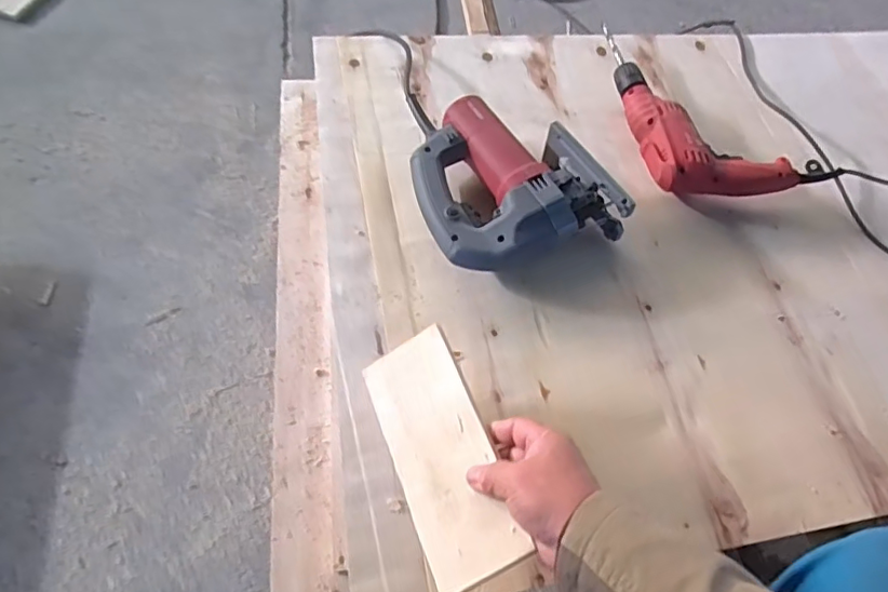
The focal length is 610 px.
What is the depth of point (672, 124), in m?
0.828
